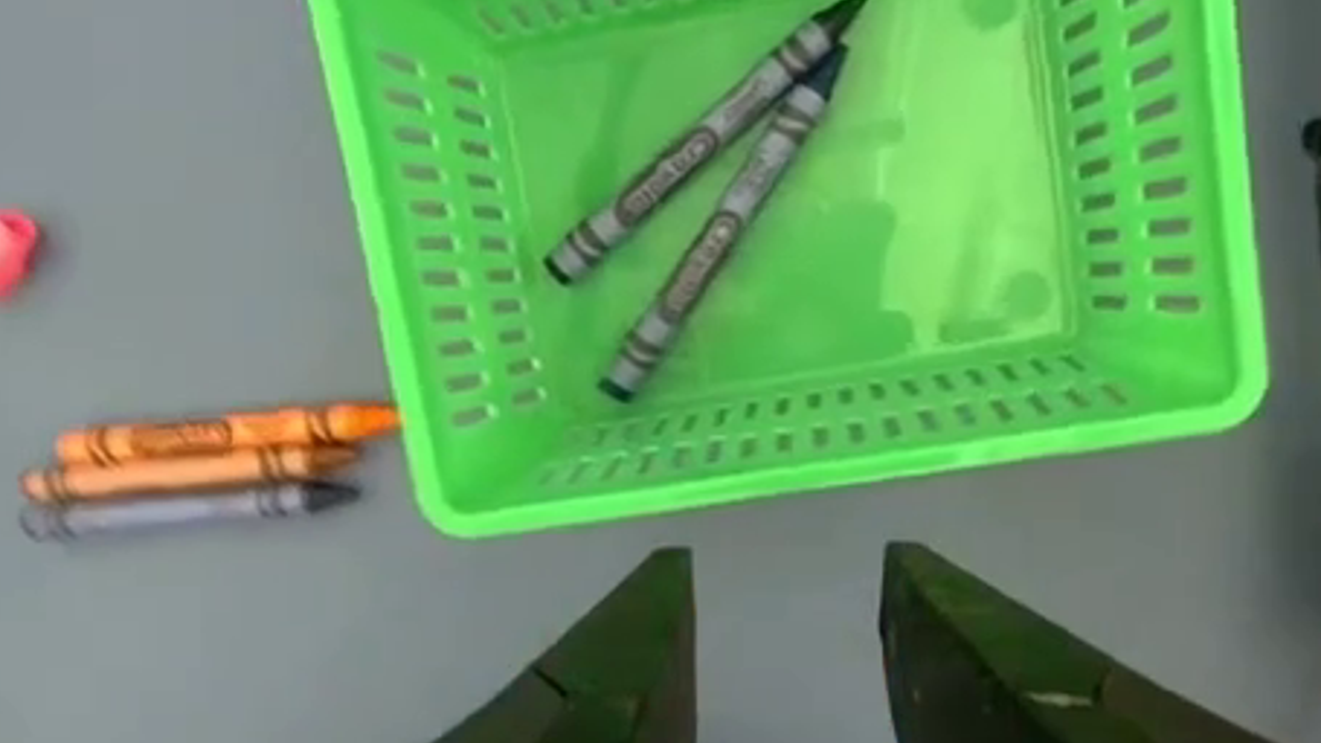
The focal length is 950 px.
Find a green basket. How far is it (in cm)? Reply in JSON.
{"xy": [465, 477], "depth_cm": 18.4}
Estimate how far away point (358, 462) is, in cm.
24.0
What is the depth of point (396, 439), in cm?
23.8
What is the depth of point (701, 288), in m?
0.215
